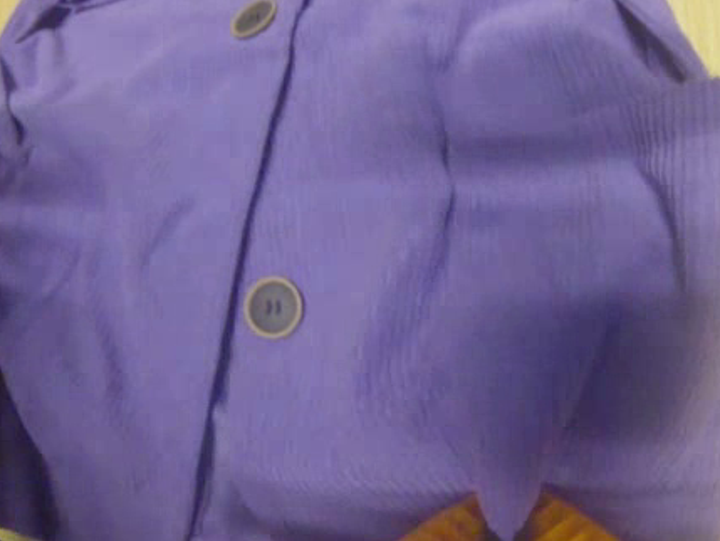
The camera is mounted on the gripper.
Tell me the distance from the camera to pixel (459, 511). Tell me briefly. Looks like 129 mm.
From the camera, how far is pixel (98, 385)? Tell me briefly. 188 mm, roughly.
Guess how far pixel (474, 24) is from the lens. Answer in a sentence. That's 164 mm.
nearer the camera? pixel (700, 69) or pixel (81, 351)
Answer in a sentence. Pixel (700, 69) is nearer.
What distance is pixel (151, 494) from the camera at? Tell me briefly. Close to 175 mm.
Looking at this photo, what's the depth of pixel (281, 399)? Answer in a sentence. It's about 161 mm away.
